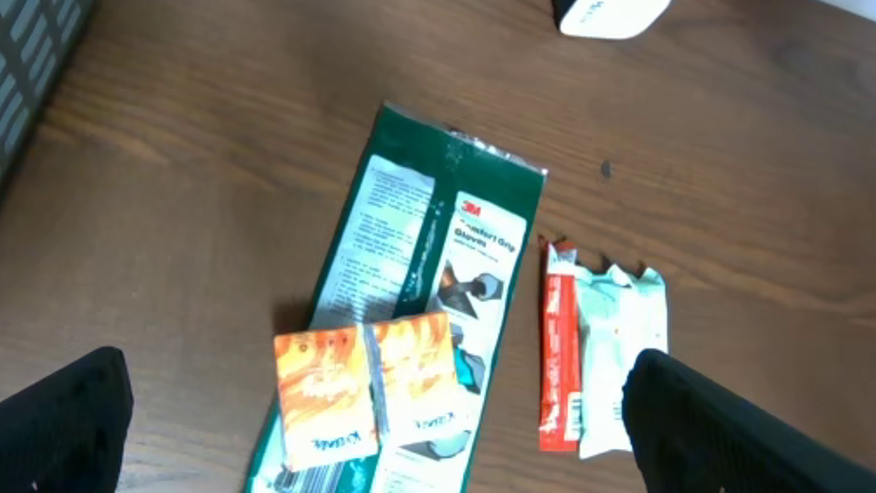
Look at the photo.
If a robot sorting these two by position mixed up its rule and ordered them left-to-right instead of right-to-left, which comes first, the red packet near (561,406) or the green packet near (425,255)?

The green packet.

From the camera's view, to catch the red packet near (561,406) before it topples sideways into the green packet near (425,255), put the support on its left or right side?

Left.

